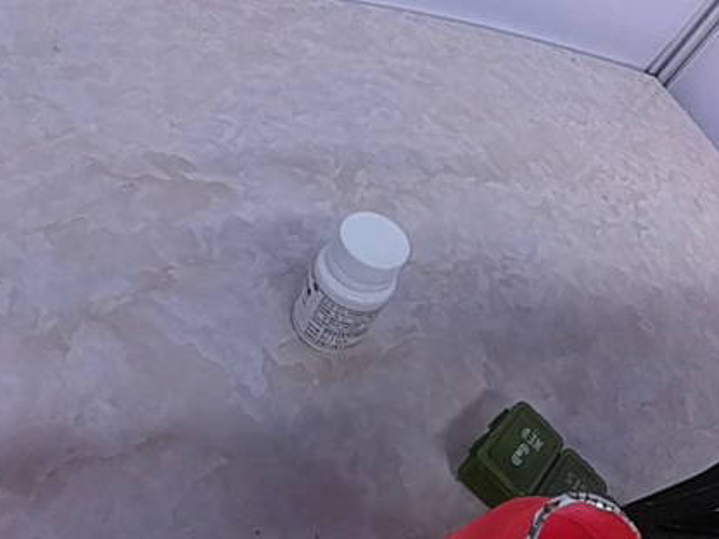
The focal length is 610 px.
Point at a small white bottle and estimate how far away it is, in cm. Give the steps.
Pixel: (355, 270)
Edges: (313, 262), (386, 302)
Apparent size = √((386 − 313)² + (302 − 262)²) = 83 px
True size ≈ 3.3 cm
Depth = focal length × true size / apparent size = 610 × 3.3 / 83 = 24.3 cm
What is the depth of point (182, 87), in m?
0.314
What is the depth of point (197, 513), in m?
0.197
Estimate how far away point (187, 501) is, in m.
0.198
